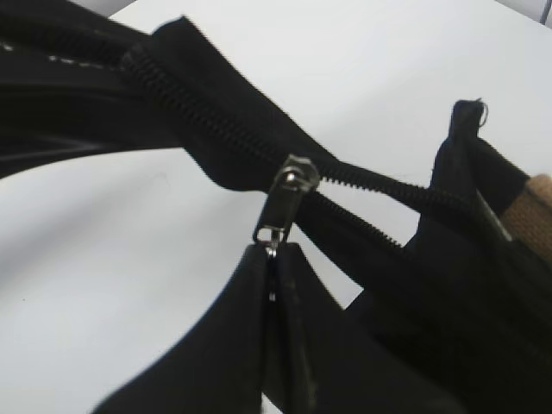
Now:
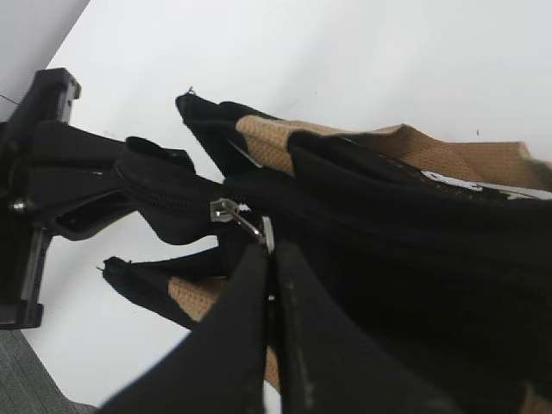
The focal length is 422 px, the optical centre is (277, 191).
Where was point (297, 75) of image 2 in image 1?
[428, 124]
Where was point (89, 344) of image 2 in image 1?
[49, 336]
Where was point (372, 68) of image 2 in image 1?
[531, 154]
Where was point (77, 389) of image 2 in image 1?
[11, 387]
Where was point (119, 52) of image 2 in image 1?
[213, 18]
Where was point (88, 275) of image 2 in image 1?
[81, 249]
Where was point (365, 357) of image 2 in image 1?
on the gripper
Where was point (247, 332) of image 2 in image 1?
on the gripper
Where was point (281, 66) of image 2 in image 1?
[410, 108]
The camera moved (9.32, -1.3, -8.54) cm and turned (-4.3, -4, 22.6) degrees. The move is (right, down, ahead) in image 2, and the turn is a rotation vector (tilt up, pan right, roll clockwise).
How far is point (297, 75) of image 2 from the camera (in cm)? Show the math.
In image 1: (428, 124)
Lens distortion: small
Without the rotation = (428, 124) rotated by (4.3, 4, -22.6) degrees = (419, 28)
Shift in x = 419 - 297 = 122 px
Pixels from centre = 419 - 277 = 142 px
Depth = (focal length · move right - pixels from centre · move ahead) / shift = (422 · 9.32 - 142 · (-8.54)) / 122 = (3933.04 - (-1212.68)) / 122 = 5145.72 / 122 = 42.2 cm
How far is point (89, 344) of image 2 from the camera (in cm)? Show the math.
In image 1: (49, 336)
Lens distortion: small
Without the rotation = (49, 336) rotated by (4.3, 4, -22.6) degrees = (153, 364)
Shift in x = 153 - 89 = 64 px
Pixels from centre = 153 - 277 = -124 px
Depth = (focal length · move right - pixels from centre · move ahead) / shift = (422 · 9.32 - (-124) · (-8.54)) / 64 = (3933.04 - 1058.96) / 64 = 2874.08 / 64 = 44.9 cm
